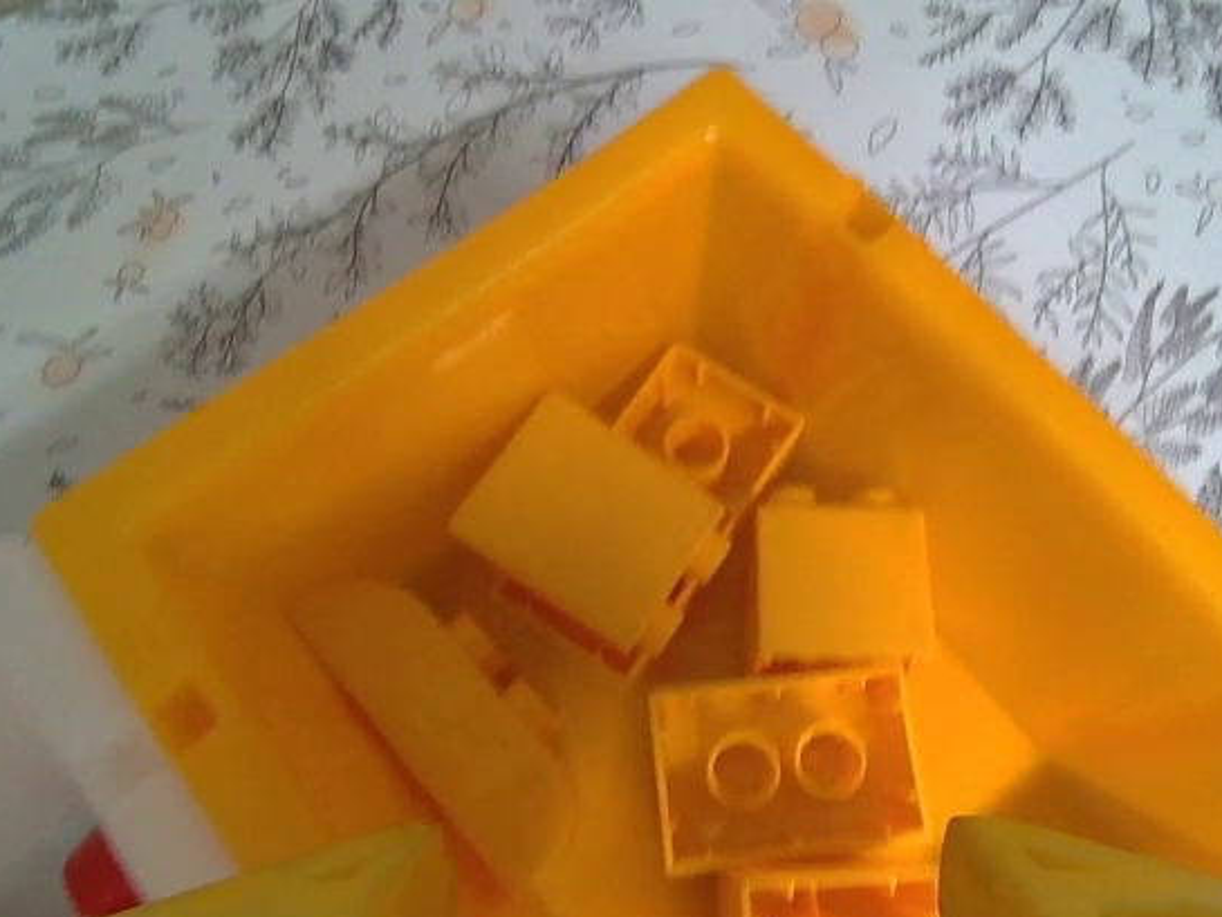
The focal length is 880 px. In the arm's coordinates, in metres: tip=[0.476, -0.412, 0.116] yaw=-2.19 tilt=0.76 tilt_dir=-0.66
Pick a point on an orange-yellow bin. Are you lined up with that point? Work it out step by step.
Orange-yellow bin: at (362, 449)
Spot straight below the gripper: (682, 845)
Gap right in the image: about -0.048 m
Gap up in the image: about 0.058 m
Image right, in the arm's axes = (cos(yaw), sin(yaw)) = (cos(-2.19), sin(-2.19)) = (-0.580, -0.814)
Image up, in the arm's axes = (-sin(yaw), cos(yaw)) = (0.814, -0.580)
Move = gap right * image right + gap up * image up = -0.048 * (-0.580, -0.814) + 0.058 * (0.814, -0.580) = (0.075, 0.005) m
Goal = tip + move = (0.476, -0.412) + (0.075, 0.005) = (0.551, -0.407) m
Distance to move = sqrt(0.075^2 + 0.005^2) = 0.075 m
Lined up (within 0.02 m)? 0.075 >= 0.02, so no
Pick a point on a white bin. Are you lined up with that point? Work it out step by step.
White bin: at (79, 718)
Spot straight below the gripper: (682, 845)
Gap right in the image: about -0.076 m
Gap up in the image: about 0.017 m
Image right, in the arm's axes = (cos(yaw), sin(yaw)) = (cos(-2.19), sin(-2.19)) = (-0.580, -0.814)
Image up, in the arm's axes = (-sin(yaw), cos(yaw)) = (0.814, -0.580)
Move = gap right * image right + gap up * image up = -0.076 * (-0.580, -0.814) + 0.017 * (0.814, -0.580) = (0.058, 0.052) m
Goal = tip + move = (0.476, -0.412) + (0.058, 0.052) = (0.534, -0.360) m
Distance to move = sqrt(0.058^2 + 0.052^2) = 0.078 m
Lined up (within 0.02 m)? 0.078 >= 0.02, so no
